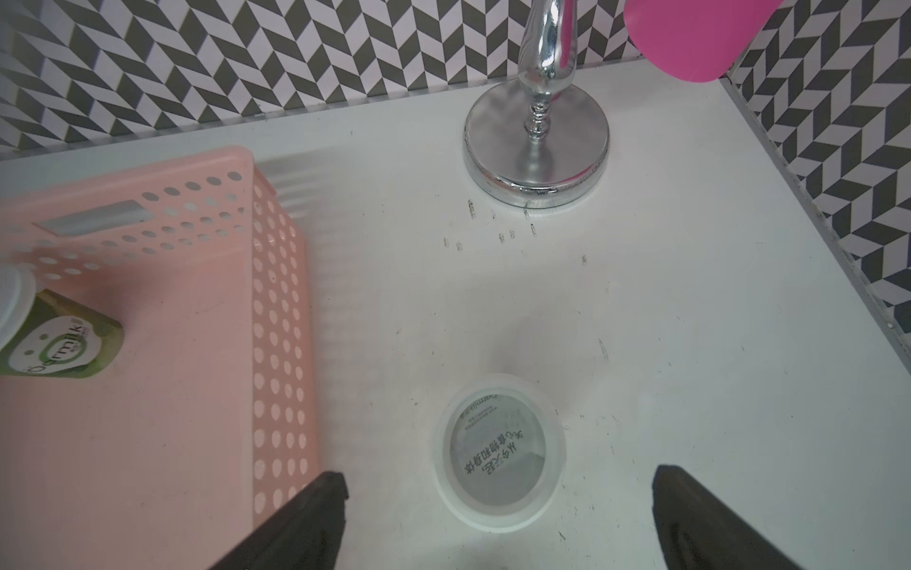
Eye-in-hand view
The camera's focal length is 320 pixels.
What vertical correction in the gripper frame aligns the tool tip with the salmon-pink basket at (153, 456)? Down by 4.3 inches
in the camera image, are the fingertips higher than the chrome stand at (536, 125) No
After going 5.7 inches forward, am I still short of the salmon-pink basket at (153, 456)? No
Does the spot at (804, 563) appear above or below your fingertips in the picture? Below
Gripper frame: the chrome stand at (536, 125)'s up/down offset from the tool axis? Up by 3.5 inches
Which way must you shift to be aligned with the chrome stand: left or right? Right
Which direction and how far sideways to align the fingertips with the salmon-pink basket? Left by 9.4 inches
